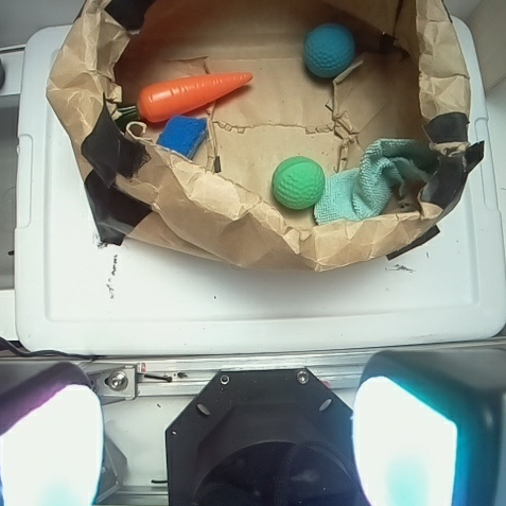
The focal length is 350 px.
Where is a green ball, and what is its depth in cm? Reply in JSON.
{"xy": [298, 184], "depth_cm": 26.7}
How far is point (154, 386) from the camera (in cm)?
27.6
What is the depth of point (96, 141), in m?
0.18
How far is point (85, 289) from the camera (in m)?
0.28
